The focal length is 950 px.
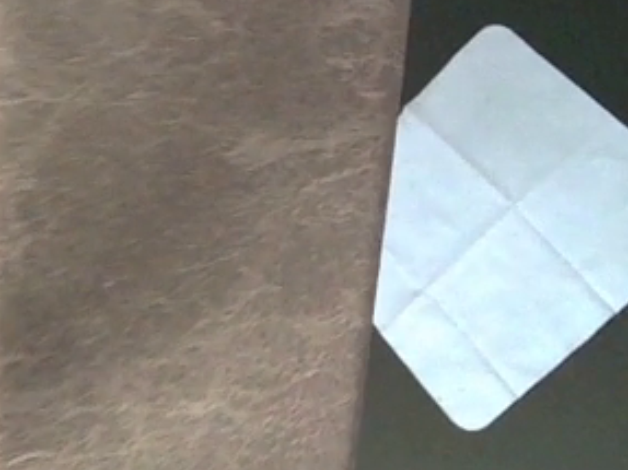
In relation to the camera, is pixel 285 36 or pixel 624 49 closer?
pixel 285 36

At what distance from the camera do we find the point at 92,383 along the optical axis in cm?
13.7

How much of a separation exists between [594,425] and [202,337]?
30.1 centimetres

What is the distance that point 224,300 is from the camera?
0.145 meters

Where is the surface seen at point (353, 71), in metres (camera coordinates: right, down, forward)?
(0.005, -0.025, 0.146)

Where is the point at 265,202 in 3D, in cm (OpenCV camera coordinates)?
(-0.8, -0.5, 14.4)

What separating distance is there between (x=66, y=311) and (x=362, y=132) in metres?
0.053

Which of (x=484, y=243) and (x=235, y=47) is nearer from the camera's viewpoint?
(x=235, y=47)

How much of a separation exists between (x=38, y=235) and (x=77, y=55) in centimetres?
2.5

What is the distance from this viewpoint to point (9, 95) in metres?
0.119

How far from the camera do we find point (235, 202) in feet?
0.462

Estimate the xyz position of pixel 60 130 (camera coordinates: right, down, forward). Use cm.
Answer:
(-3.4, -1.4, 12.4)

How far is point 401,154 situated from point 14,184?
1.179 ft

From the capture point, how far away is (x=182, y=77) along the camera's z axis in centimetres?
13.1

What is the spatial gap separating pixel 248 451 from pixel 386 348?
306 millimetres

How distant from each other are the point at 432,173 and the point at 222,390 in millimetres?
325

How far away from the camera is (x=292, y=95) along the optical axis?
141mm

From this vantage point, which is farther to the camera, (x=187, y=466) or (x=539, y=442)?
(x=539, y=442)

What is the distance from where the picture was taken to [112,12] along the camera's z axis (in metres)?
0.123

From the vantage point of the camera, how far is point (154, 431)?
0.476 feet

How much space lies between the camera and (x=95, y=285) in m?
0.133
